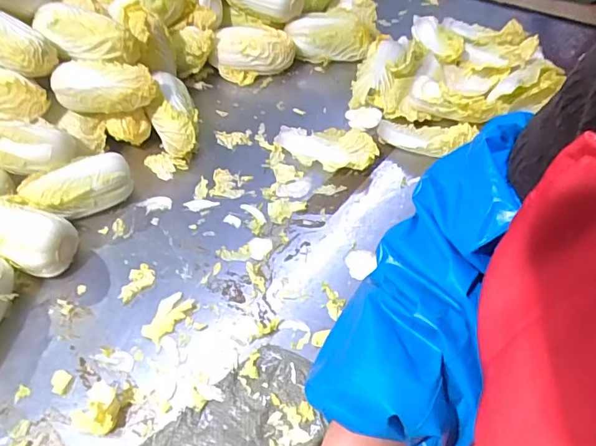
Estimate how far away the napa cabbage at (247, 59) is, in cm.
79.3
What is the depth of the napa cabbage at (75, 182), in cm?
62.8
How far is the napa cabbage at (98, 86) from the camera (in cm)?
65.6
